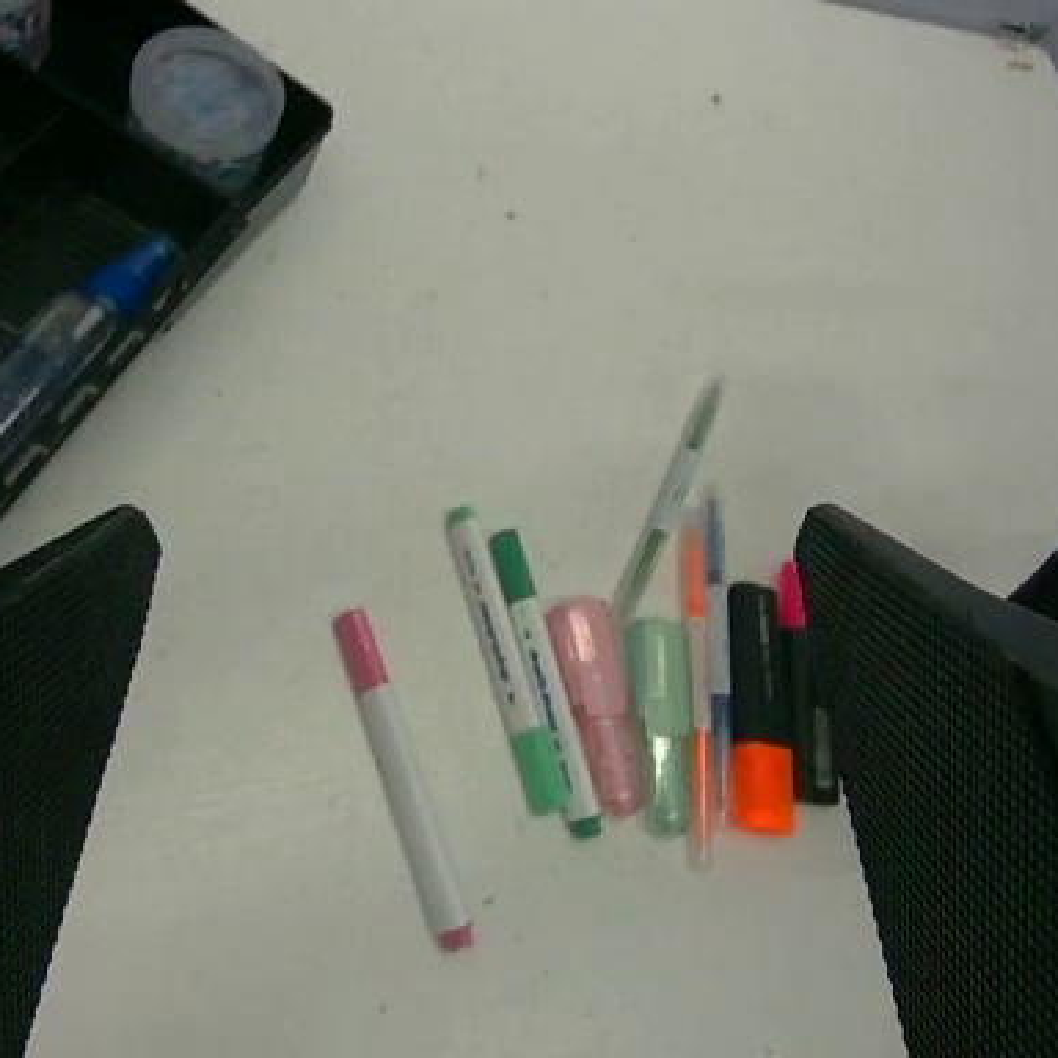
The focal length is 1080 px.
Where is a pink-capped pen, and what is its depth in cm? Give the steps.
Pixel: (400, 772)
Opposite edges: (345, 610), (456, 948)
Apparent size = sqrt((456 - 345)^2 + (948 - 610)^2) = 356 px
Physical size: about 12.2 cm
Distance from the camera = focal length * physical size / apparent size = 1080 * 12.2 / 356 = 37.0 cm
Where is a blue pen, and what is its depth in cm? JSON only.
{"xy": [37, 354], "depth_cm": 36.9}
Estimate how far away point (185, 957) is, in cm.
33.3
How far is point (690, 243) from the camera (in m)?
0.58
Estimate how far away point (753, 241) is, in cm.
60.2
